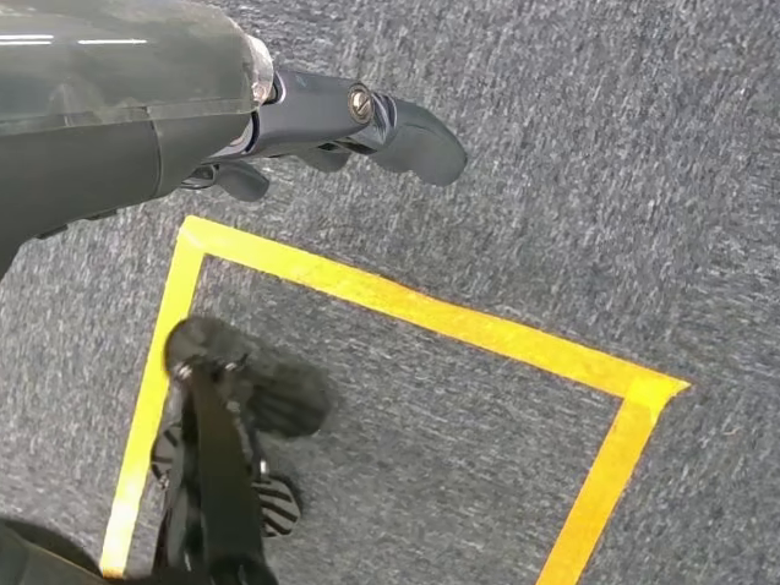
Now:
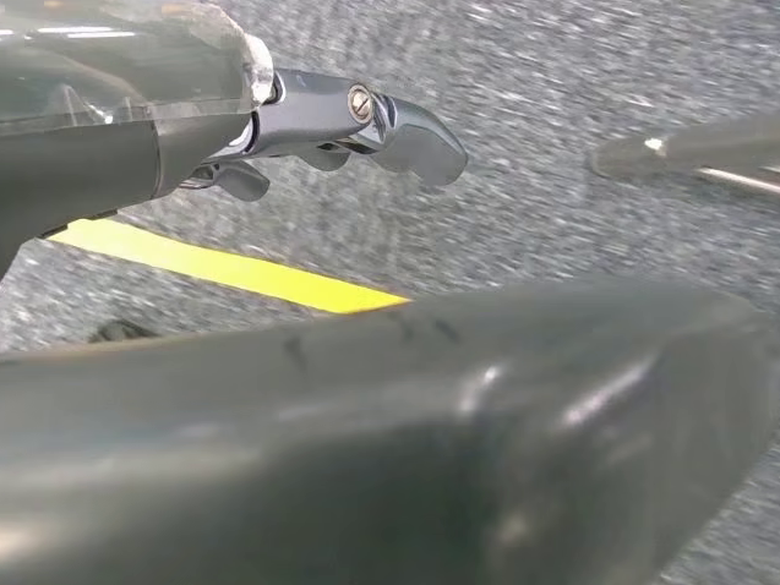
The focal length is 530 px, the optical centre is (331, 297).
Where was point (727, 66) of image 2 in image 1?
out of view
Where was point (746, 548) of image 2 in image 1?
out of view
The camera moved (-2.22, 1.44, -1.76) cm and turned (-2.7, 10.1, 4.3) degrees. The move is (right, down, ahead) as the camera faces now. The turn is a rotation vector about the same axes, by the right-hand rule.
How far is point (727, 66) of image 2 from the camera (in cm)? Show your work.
In image 1: out of view, so can't triangulate
Estimated depth ≈ 46.5 cm
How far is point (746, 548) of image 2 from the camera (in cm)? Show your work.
In image 1: out of view, so can't triangulate
Estimated depth ≈ 57.4 cm
